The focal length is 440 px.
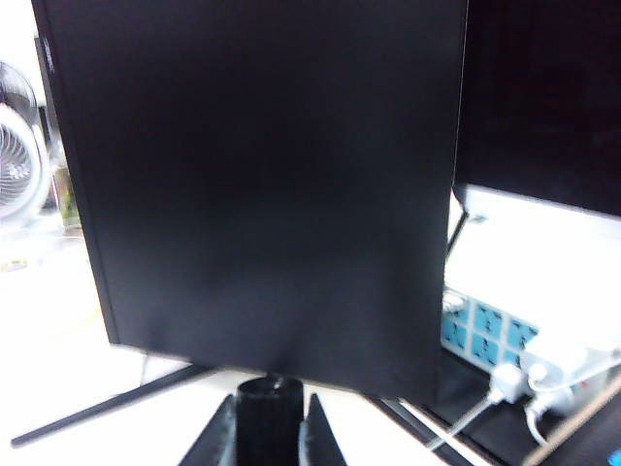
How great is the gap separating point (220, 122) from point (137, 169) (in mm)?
100

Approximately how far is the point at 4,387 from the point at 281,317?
35.2 cm

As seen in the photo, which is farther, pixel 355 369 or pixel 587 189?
pixel 355 369

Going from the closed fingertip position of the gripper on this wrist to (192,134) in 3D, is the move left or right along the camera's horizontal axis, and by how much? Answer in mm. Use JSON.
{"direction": "left", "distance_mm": 95}

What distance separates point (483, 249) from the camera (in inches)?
20.96

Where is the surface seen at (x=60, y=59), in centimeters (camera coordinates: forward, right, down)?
(38.4, -22.2, -14.9)

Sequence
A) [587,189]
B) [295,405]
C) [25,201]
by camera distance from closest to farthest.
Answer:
[295,405], [587,189], [25,201]

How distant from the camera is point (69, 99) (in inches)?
15.63

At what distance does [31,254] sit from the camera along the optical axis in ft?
2.772

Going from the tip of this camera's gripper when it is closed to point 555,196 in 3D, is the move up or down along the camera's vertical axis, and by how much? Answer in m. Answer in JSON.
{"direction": "up", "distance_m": 0.059}

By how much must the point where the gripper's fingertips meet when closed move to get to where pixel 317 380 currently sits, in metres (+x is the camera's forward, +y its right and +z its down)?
(0.343, 0.011, 0.110)

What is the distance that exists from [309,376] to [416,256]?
17.5 centimetres

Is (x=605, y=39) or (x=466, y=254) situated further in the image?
(x=466, y=254)

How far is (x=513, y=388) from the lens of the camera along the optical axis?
0.466 metres

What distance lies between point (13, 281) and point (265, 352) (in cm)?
58.1

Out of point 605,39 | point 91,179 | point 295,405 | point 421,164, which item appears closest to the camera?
point 295,405

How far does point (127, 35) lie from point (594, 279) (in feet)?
1.572

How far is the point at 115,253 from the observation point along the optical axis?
0.451m

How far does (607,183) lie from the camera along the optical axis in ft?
0.846

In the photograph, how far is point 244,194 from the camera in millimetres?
380

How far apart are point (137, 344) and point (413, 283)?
321mm

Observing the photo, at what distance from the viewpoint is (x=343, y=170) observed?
0.344 m

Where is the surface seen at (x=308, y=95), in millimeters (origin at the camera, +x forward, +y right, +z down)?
(331, -6, -102)

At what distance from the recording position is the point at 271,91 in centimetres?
33.8

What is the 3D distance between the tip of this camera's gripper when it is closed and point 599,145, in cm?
25.2

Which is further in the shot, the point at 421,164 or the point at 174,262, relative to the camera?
the point at 174,262

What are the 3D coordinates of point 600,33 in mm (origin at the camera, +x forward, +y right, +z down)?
(242, 156, -109)
